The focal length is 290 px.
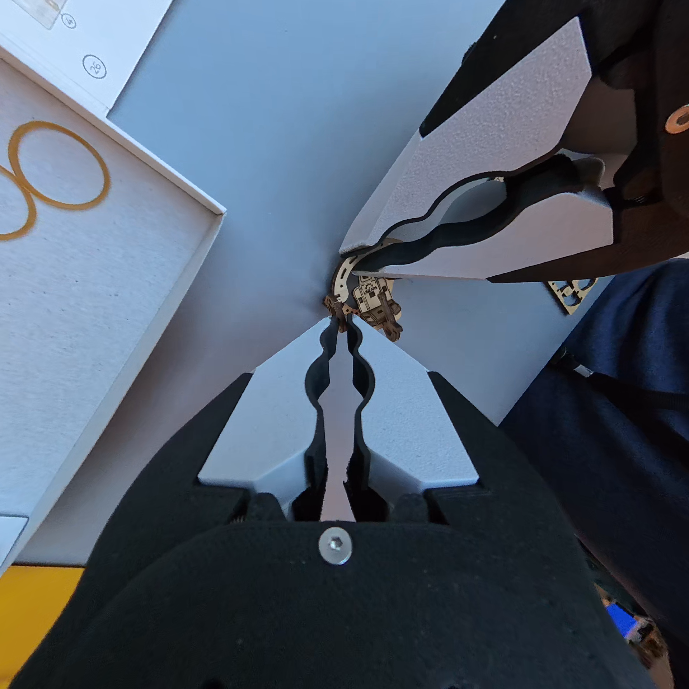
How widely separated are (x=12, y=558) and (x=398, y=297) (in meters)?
0.227

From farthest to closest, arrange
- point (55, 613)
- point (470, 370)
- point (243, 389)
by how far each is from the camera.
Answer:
point (470, 370)
point (55, 613)
point (243, 389)

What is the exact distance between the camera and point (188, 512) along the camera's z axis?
59 mm

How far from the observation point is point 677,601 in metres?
0.227

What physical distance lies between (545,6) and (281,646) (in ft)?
0.443

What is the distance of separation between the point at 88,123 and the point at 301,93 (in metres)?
0.085

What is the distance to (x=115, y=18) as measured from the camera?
0.100 m

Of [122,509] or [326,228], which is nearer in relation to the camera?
[122,509]

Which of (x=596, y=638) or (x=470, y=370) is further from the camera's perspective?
(x=470, y=370)

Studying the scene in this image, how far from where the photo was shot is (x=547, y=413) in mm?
310

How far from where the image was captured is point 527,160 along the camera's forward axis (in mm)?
89

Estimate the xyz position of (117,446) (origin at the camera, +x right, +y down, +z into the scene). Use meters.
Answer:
(-0.121, 0.054, 0.154)

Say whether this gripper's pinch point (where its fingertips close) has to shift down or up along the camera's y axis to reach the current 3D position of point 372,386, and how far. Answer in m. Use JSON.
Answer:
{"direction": "down", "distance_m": 0.028}

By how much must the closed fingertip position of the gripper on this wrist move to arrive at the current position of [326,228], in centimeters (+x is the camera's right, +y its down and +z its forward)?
(-1.0, -4.9, 0.6)

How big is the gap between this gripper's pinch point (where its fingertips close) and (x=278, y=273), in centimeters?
4.3

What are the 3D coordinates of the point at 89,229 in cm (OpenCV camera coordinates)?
(-10.4, -4.7, 11.8)

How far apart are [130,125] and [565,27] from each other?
0.142 m

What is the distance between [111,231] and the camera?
4.75 inches

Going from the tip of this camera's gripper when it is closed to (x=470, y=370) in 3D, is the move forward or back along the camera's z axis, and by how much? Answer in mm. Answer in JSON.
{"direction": "forward", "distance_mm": 107}

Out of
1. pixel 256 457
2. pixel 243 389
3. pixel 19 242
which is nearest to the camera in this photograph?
pixel 256 457

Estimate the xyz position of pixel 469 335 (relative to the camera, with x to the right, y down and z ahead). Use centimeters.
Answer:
(10.5, -0.7, 24.2)

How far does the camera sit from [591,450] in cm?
27.6

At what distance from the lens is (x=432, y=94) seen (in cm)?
15.6

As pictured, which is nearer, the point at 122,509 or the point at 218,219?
the point at 122,509

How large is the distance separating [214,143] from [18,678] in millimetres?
158

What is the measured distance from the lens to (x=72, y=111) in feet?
0.339

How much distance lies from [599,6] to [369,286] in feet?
0.370
